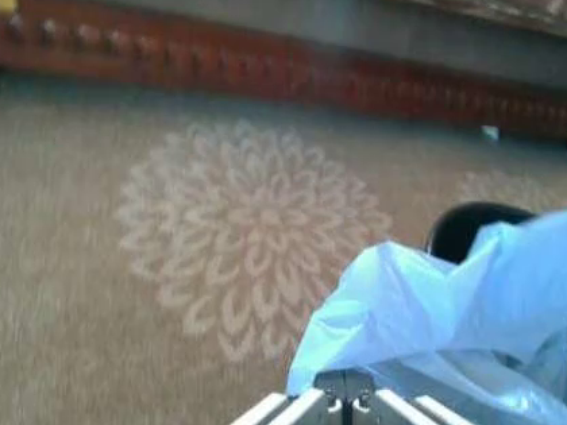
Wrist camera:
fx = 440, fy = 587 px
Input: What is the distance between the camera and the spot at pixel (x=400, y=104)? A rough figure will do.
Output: Looks like 34 in.
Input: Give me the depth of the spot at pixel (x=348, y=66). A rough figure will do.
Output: The spot at pixel (x=348, y=66) sits about 31 in away.
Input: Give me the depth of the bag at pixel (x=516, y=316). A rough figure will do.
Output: Maybe 9 in.
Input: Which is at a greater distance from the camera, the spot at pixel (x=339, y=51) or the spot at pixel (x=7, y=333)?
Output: the spot at pixel (x=339, y=51)
